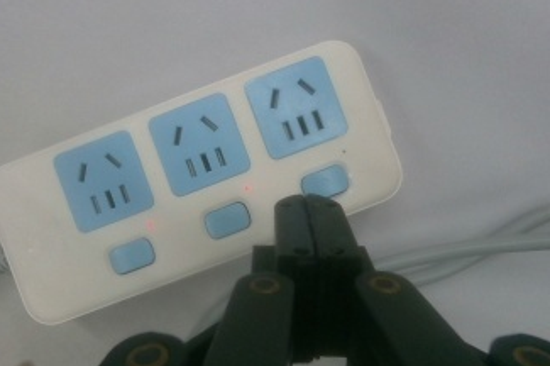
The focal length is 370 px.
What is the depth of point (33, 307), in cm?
15.0
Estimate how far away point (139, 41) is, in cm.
17.7
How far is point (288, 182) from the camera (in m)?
0.15
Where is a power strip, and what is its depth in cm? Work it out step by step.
Position in the image: (129, 207)
Endpoints: (7, 253), (381, 111)
Apparent size = sqrt((381 - 7)**2 + (253 - 111)**2) = 400 px
Real size ~ 16.4 cm
Depth = focal length * real size / apparent size = 370 * 16.4 / 400 = 15.2 cm
